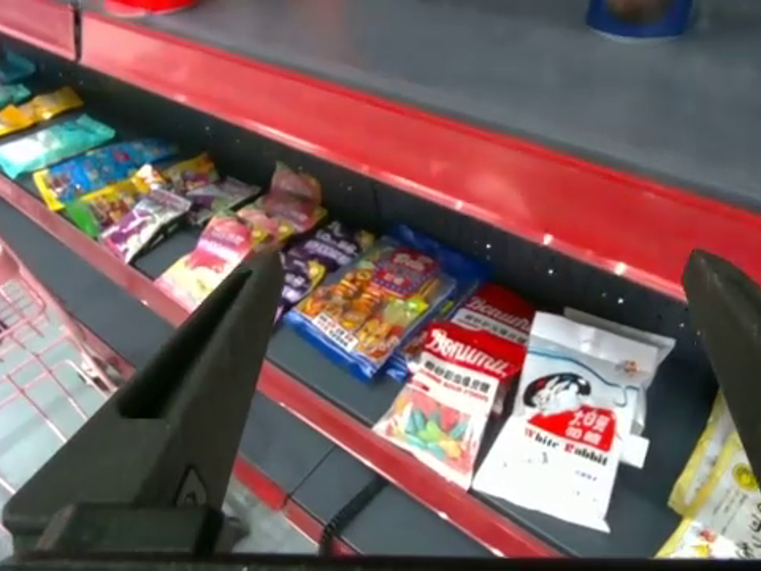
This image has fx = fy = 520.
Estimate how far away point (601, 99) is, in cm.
26.6
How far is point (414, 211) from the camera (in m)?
0.794
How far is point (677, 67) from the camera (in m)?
0.299
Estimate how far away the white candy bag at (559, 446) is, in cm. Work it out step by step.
True size ≈ 21.2 cm
Endpoints: (539, 510), (597, 329)
Apparent size = √((597 − 539)² + (510 − 329)²) = 190 px
Distance = focal length × true size ÷ apparent size = 520 × 21.2 ÷ 190 = 58.0 cm
